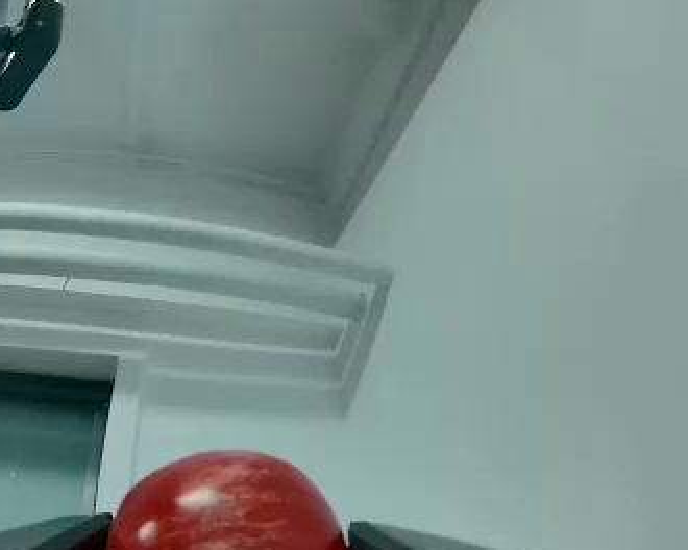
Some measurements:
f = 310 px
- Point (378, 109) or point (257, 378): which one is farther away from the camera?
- Point (378, 109) sits farther back.
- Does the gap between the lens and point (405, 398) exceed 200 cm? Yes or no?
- no
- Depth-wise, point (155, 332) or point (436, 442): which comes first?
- The nearer one is point (436, 442).
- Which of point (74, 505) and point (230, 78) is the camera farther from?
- I think point (230, 78).
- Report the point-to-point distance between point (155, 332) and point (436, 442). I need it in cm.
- It comes to 118.4 cm.
